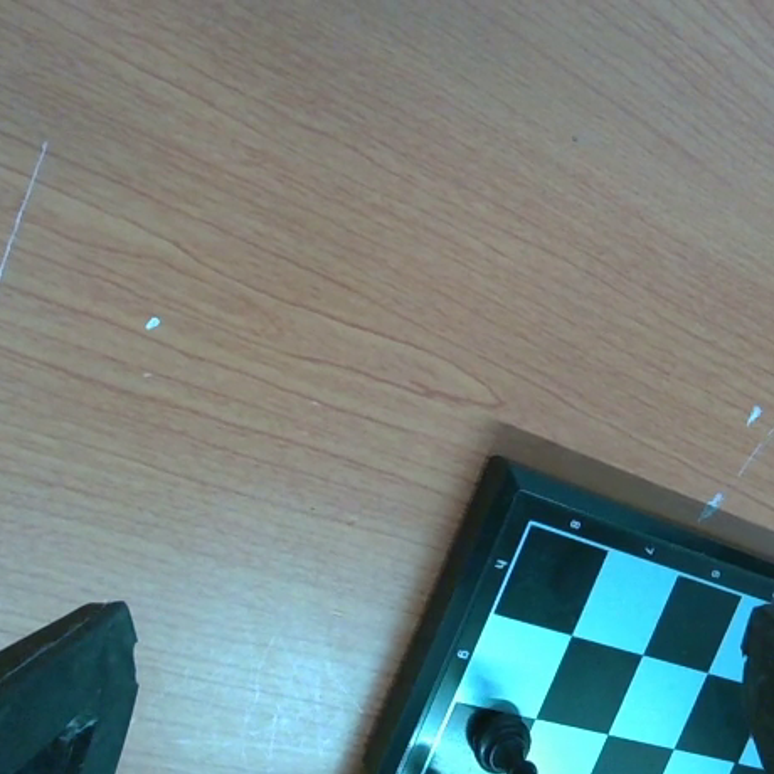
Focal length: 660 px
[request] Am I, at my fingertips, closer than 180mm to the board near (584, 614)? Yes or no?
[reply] Yes.
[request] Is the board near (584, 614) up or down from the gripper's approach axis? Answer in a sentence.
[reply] In the gripper's frame, pointing straight at the board near (584, 614) requires the gripper to move down.
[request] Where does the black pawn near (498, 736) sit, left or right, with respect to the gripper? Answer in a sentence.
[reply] Measured against the claw, the black pawn near (498, 736) lies right.
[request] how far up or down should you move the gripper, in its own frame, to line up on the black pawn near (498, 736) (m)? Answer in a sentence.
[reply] The TCP, moving up or down in the end effector's frame to center on the black pawn near (498, 736), needs to go 0.115m down.
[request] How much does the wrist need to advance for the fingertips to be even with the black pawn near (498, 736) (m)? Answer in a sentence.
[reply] In the gripper's forward direction, the gap from the tips to the black pawn near (498, 736) measures 0.077m.
